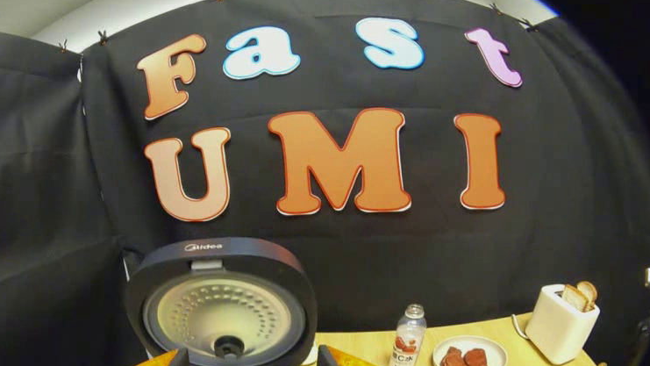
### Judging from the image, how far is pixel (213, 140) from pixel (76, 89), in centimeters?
Looks like 77.6 centimeters.

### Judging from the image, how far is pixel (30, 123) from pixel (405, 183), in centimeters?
Looks like 118.1 centimeters.

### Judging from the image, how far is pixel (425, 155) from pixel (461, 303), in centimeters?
Looks like 46.3 centimeters.

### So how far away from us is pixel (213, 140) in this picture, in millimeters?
It's about 804 millimeters away.

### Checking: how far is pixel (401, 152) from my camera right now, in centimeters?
Close to 72.0 centimeters.

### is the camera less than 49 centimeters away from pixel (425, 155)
No.

